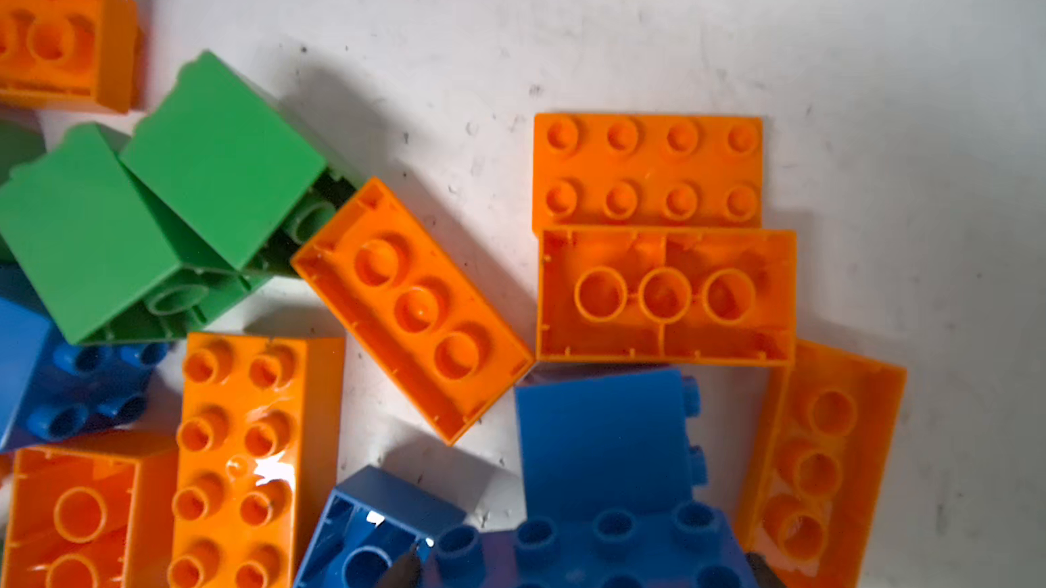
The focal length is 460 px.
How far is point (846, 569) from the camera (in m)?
0.12
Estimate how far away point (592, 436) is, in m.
0.10
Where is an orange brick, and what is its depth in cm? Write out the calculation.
Position in the image: (390, 284)
Endpoints: (333, 218), (493, 402)
Size in pixels = √((493 - 333)² + (402 - 218)²) = 244 px
Real size ≈ 6.3 cm
Depth = focal length × real size / size in pixels = 460 × 6.3 / 244 = 11.9 cm
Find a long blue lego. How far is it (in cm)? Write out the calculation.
Position in the image: (606, 450)
Endpoints: (521, 452), (687, 438)
Size in pixels = √((687 - 521)² + (452 - 438)²) = 167 px
Real size ≈ 3.8 cm
Depth = focal length × real size / size in pixels = 460 × 3.8 / 167 = 10.5 cm
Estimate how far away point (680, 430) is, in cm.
10.3
